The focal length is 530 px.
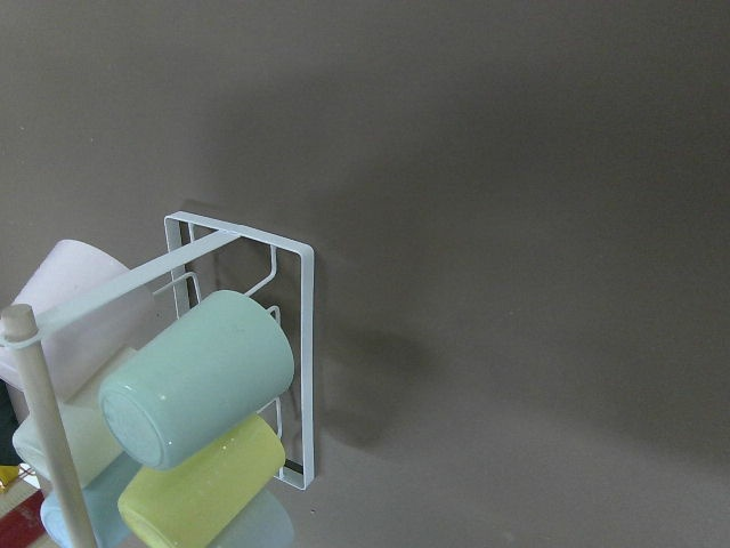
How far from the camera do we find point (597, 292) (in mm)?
290

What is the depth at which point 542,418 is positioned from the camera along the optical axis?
0.337 meters

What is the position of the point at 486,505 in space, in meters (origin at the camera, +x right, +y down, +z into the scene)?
(0.088, 0.167, 0.388)

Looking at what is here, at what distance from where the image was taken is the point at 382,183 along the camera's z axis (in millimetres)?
328

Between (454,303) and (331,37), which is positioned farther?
(454,303)

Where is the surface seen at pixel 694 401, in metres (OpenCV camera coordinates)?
(0.179, 0.068, 0.288)

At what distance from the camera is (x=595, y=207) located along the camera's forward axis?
27.4cm

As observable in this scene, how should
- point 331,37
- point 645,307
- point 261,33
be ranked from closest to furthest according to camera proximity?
point 645,307, point 331,37, point 261,33

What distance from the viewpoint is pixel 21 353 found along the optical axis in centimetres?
26.2

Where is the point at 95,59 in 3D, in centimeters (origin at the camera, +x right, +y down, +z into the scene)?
(-20.6, -16.6, 40.4)

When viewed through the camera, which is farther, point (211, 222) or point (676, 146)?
point (211, 222)

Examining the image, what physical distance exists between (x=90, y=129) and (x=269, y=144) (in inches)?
7.23

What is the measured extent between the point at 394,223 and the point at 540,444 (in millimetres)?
172

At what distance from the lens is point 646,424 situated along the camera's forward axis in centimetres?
30.6

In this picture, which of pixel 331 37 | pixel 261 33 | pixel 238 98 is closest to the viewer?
pixel 331 37

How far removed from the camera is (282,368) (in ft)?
0.996

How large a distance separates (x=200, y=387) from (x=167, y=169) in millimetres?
211

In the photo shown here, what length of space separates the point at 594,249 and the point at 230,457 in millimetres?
241

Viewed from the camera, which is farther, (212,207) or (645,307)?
(212,207)

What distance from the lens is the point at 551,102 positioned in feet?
0.869

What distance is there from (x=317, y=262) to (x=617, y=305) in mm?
193

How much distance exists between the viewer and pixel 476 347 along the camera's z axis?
13.40 inches

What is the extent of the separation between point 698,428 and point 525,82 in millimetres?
211
